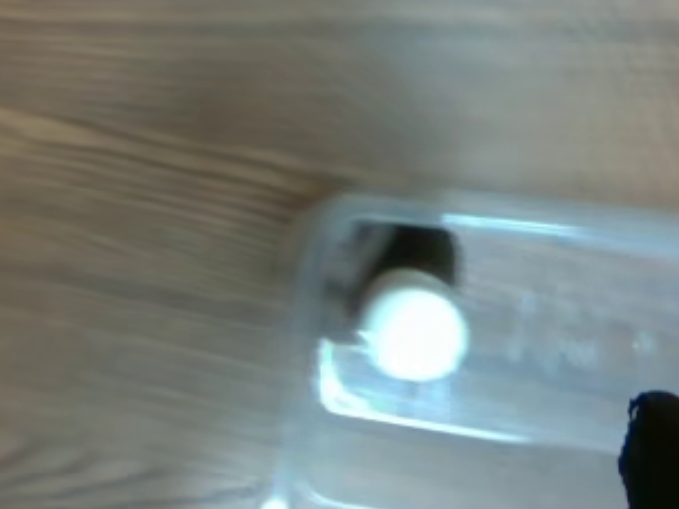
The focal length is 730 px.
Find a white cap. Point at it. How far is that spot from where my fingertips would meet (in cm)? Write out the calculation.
Where the fingertips would meet: at (267, 419), depth ≈ 9.5 cm
White cap: at (413, 324), depth ≈ 21.6 cm
Ahead = object depth - fingertip depth = 21.6 - 9.5 = 12.1 cm
Right of the fingertips ≈ 4.2 cm
Down from the fingertips ≈ 1.4 cm
Distance = √(ahead² + right² + down²) = √(12.1² + 4.2² + 1.4²) = 12.9 cm
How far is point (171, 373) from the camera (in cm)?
34.8
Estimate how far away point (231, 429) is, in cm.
35.0
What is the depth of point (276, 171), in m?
0.331
